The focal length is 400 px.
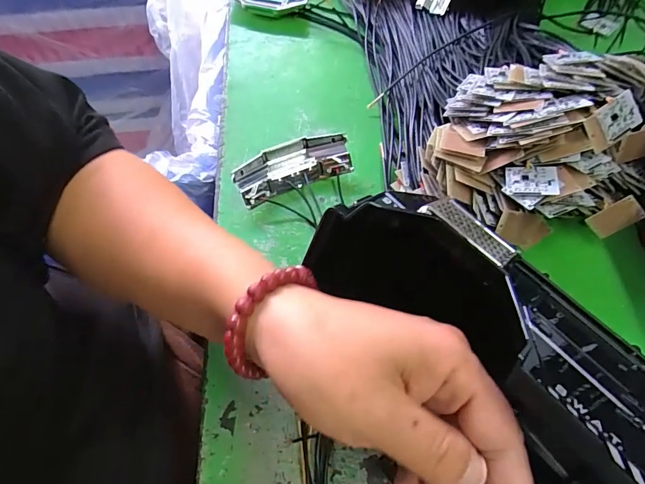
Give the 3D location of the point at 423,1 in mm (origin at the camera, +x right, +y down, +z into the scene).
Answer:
(107, -254, 428)

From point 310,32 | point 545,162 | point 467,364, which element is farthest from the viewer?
point 310,32

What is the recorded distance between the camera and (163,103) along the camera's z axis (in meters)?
1.03

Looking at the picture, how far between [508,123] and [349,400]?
0.757 feet

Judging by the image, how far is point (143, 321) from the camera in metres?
0.34

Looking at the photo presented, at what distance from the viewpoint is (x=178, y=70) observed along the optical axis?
526mm

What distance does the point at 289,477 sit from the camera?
241mm

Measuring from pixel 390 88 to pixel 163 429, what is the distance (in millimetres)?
349

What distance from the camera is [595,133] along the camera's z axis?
273 millimetres

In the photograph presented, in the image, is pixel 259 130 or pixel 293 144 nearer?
pixel 293 144

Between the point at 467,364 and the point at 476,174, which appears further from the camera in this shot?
the point at 476,174

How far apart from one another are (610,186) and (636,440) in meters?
0.23

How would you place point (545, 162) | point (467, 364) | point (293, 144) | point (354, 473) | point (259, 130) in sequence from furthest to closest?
point (259, 130), point (293, 144), point (545, 162), point (354, 473), point (467, 364)

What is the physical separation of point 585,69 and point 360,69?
0.20m

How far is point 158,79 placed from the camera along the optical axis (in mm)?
978

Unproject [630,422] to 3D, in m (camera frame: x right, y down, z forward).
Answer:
(0.116, 0.068, 0.153)

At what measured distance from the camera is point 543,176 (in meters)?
0.28

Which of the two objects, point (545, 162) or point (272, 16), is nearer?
point (545, 162)

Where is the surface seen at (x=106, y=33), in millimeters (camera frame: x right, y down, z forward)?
(-473, -455, 883)

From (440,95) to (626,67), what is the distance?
13.5cm

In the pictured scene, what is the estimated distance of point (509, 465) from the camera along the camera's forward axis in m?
0.15

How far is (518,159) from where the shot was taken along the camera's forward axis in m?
0.29
